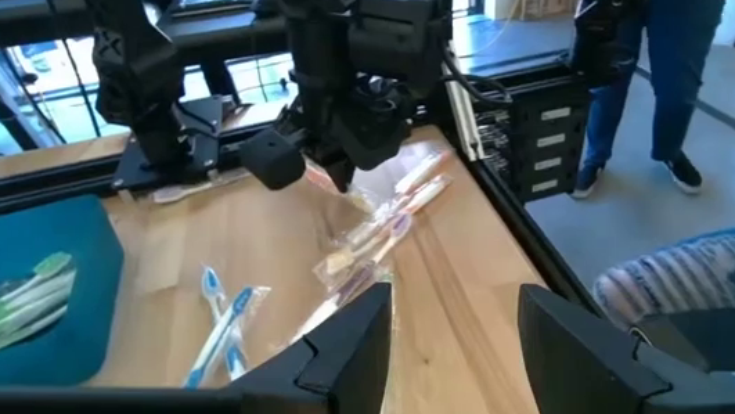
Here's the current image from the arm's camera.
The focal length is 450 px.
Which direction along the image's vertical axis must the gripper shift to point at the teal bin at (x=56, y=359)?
Down
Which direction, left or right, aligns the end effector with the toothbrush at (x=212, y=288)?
Left
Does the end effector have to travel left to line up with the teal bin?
Yep
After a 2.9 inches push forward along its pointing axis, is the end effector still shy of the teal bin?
Yep
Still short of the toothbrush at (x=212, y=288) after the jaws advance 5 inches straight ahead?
Yep
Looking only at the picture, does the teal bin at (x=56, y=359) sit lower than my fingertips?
Yep
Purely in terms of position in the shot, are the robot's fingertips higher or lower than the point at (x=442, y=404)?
Higher
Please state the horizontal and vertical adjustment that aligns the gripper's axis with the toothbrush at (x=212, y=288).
Left: 7.8 inches / down: 5.6 inches
